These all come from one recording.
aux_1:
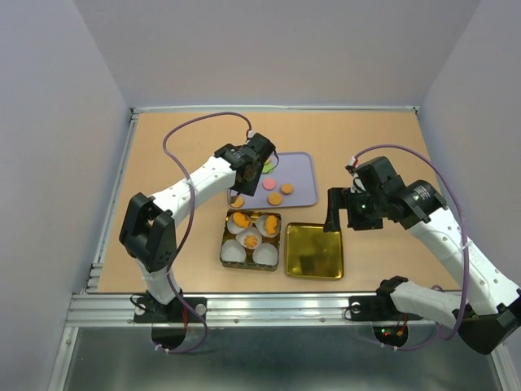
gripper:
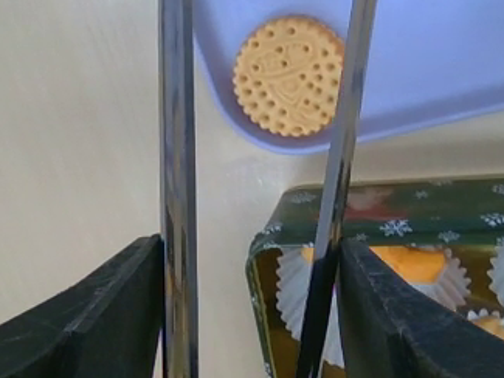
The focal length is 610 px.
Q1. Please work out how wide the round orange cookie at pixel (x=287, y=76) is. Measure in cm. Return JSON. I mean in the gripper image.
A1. {"answer_cm": 4.2}

